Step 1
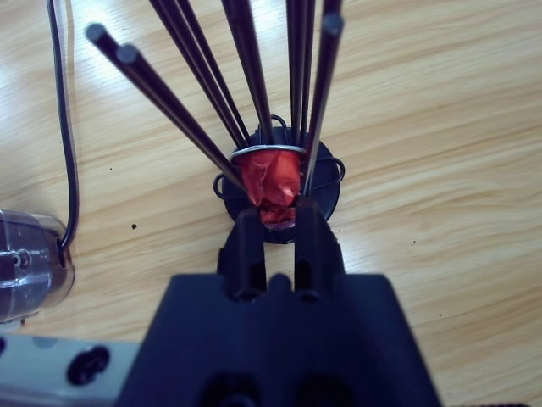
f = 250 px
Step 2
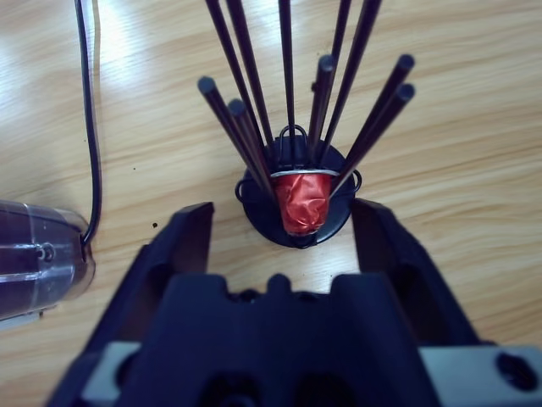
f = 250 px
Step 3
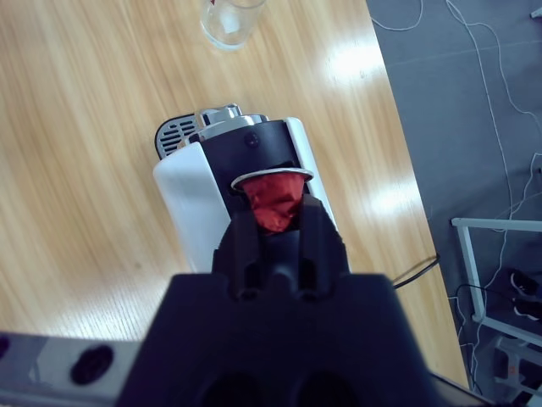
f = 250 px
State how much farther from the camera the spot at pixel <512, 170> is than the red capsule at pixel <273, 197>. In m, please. 1.745 m
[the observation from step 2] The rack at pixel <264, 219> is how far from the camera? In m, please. 0.242 m
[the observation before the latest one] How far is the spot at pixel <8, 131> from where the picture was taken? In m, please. 0.274 m
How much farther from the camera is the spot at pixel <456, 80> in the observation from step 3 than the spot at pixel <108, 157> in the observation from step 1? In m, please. 1.368 m
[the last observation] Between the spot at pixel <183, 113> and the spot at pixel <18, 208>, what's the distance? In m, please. 0.204 m
